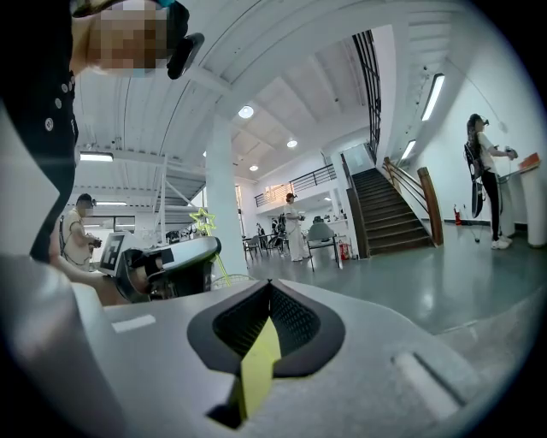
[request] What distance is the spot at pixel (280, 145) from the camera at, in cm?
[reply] 728.5 cm
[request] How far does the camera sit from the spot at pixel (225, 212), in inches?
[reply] 49.0 in
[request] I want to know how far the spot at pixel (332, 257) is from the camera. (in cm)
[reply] 259.8 cm
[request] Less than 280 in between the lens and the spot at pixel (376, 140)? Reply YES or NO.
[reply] YES
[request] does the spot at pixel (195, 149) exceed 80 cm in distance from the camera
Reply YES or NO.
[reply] YES
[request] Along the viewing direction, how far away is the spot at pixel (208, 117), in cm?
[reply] 144.5 cm
